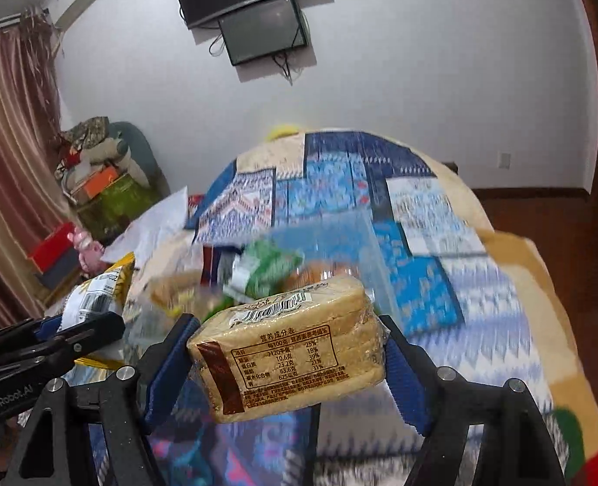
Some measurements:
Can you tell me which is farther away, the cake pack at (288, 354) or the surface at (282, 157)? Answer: the surface at (282, 157)
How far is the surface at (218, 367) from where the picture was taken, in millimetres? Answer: 84 millimetres
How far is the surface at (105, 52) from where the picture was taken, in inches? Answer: 43.1 inches
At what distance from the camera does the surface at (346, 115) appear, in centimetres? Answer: 126.7 centimetres
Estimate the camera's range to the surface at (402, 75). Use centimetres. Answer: 107.7 centimetres
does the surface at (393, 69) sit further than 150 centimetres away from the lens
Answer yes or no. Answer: no
